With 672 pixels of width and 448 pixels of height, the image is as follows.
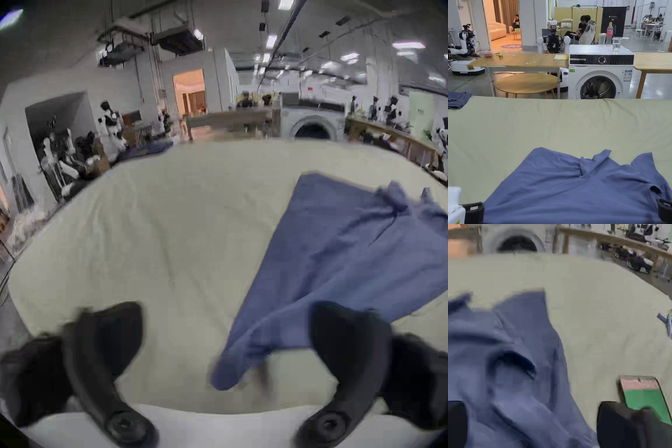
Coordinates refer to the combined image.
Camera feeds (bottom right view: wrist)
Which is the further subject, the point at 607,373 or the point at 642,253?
the point at 642,253

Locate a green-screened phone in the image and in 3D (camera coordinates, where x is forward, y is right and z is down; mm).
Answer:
[645, 398], at (222, 131, 93)

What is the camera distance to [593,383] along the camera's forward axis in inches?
9.50

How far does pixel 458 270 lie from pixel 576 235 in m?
1.041

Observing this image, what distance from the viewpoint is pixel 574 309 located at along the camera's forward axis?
405 mm

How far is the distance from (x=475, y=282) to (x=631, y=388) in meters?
0.513

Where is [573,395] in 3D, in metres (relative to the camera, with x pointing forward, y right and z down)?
(0.221, 0.020, 0.082)

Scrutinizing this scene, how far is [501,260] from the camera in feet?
2.375

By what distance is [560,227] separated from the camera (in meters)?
1.142

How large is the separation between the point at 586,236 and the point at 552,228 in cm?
28.4

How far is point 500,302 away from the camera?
35.7cm

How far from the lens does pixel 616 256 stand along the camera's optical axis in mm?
4773

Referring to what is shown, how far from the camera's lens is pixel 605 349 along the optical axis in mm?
307

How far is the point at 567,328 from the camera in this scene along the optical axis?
13.30 inches

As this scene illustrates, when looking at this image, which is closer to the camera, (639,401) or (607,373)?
(639,401)

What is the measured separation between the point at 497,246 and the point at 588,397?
1352 mm

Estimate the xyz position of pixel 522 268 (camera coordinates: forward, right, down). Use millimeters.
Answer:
(621, -144, -273)

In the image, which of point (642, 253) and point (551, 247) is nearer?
point (551, 247)
